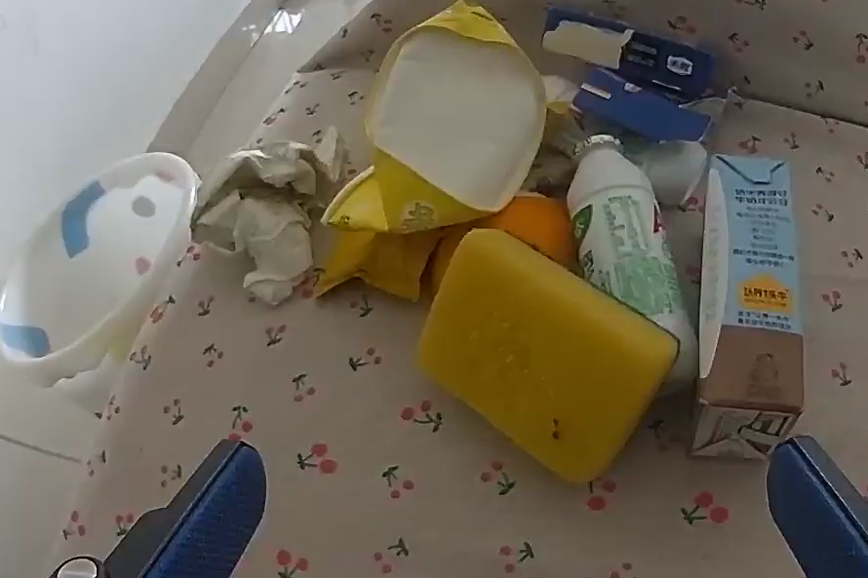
**Question:** From this photo, how wide is the yellow sponge at 551,359? A rough figure will do.
**Answer:** 60 mm

**Question:** how far apart the yellow sponge at 551,359 and the white bottle at 615,217
A rough figure will do.
**Answer:** 72 mm

**Question:** How far does the white bottle at 615,217 lie from the point of view of this shot? A rough figure will do.
**Answer:** 240 mm

**Question:** How far does the yellow sponge at 551,359 lie from the point of view of this shot? A rough figure will do.
**Answer:** 197 mm

